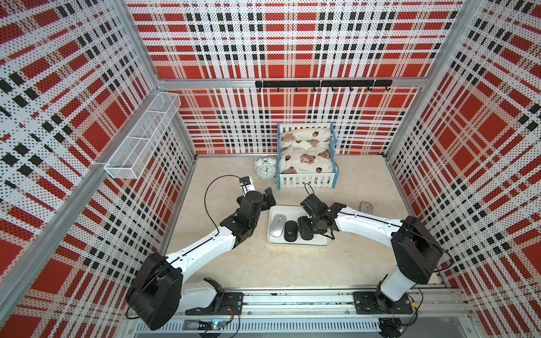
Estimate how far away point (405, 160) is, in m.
1.116
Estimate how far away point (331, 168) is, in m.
1.070
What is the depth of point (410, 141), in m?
1.076
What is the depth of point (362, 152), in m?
1.266
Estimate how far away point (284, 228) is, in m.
0.920
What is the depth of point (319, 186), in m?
1.069
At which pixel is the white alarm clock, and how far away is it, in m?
(266, 167), 1.063 m
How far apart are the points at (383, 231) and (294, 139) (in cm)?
71.3
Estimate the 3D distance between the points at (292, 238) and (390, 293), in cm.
40.2
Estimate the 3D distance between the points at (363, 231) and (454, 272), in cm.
57.6
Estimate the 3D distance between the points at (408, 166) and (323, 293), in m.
0.775
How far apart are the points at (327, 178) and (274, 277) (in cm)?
51.2
